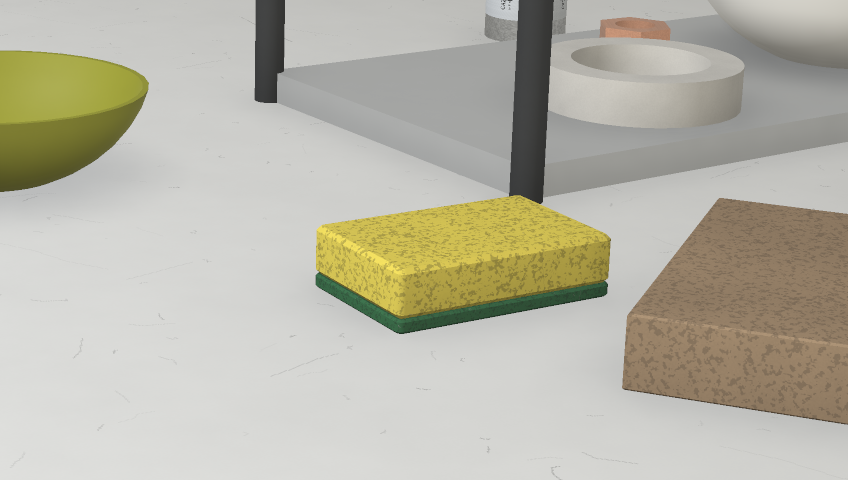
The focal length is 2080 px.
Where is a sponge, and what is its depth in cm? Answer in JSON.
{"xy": [461, 262], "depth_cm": 83.0}
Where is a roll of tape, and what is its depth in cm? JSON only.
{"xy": [644, 93], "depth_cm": 107.8}
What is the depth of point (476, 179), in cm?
103.7
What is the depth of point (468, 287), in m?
0.834
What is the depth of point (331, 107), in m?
1.133
